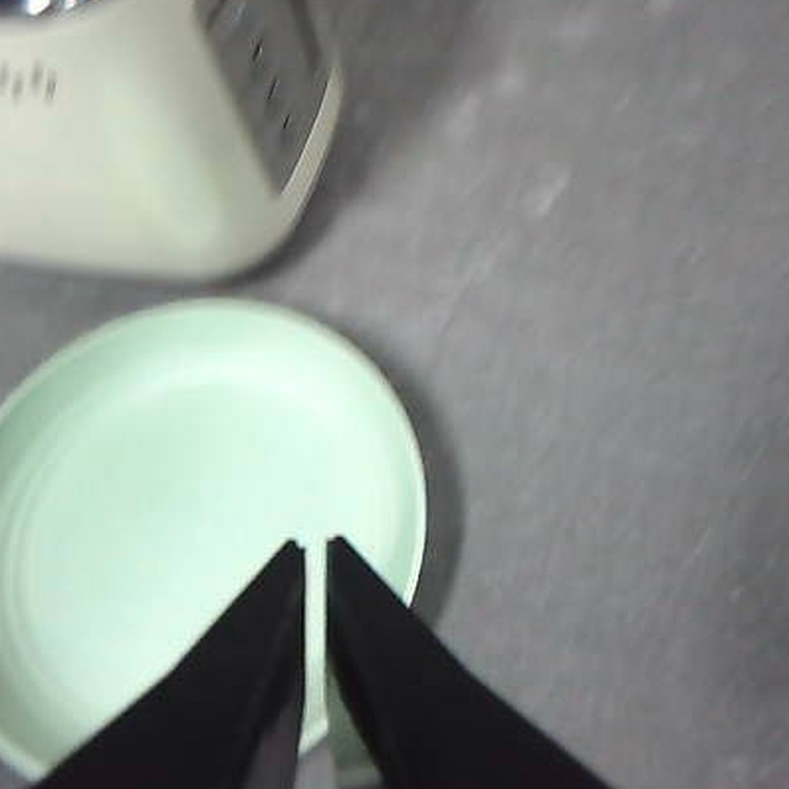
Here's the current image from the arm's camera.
If the toaster switched sides relative to the gripper, would it end up on the camera's left? -> no
Gripper yanks the toaster sideways, camera view: which way does it go, right or left? -> right
Counting pixel columns from the left edge, does the plate @ column 201, row 433 come before the middle column? -> yes
